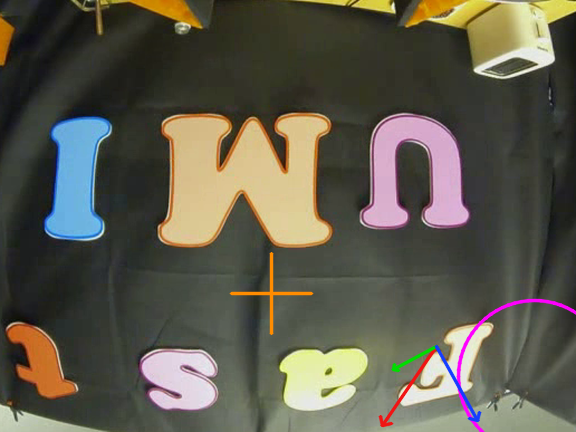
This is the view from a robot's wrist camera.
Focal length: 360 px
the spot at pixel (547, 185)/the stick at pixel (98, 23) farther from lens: the spot at pixel (547, 185)
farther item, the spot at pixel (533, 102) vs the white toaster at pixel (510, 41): the spot at pixel (533, 102)
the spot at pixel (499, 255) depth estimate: 89.3 cm
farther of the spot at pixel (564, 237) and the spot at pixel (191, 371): the spot at pixel (564, 237)
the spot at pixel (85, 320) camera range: 69.9 cm
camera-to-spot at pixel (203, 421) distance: 79.0 cm
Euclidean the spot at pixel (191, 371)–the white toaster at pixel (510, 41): 111.4 cm
